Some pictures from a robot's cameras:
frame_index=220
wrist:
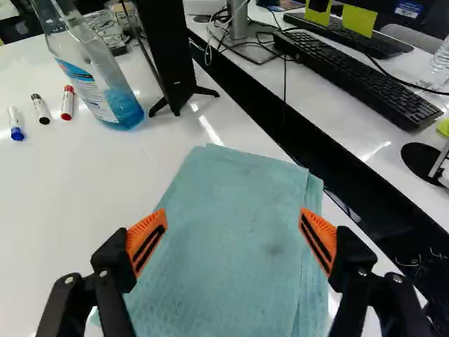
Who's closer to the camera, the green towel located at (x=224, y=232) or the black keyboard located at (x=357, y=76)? The green towel
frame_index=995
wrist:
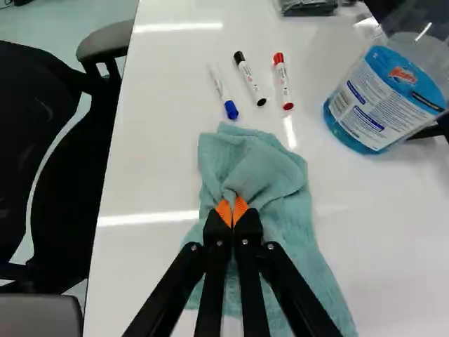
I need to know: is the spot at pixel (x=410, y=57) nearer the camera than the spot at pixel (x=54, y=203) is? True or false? True
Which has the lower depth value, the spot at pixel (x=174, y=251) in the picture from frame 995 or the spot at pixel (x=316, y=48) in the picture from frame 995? The spot at pixel (x=174, y=251) in the picture from frame 995
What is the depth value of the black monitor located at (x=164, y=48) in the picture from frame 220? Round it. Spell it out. Eight inches
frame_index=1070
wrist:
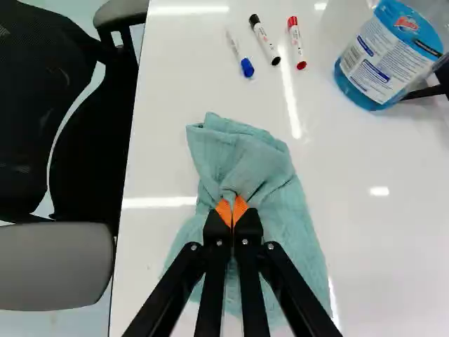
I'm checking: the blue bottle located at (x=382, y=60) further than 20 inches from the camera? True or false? False
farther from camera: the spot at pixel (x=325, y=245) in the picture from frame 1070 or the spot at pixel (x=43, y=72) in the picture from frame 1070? The spot at pixel (x=43, y=72) in the picture from frame 1070
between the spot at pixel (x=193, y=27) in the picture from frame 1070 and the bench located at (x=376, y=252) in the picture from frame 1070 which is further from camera The spot at pixel (x=193, y=27) in the picture from frame 1070
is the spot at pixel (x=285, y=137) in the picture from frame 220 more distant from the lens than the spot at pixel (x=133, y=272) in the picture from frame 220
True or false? True
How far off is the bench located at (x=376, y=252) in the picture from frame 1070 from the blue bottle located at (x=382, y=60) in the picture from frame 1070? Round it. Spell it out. Nine inches
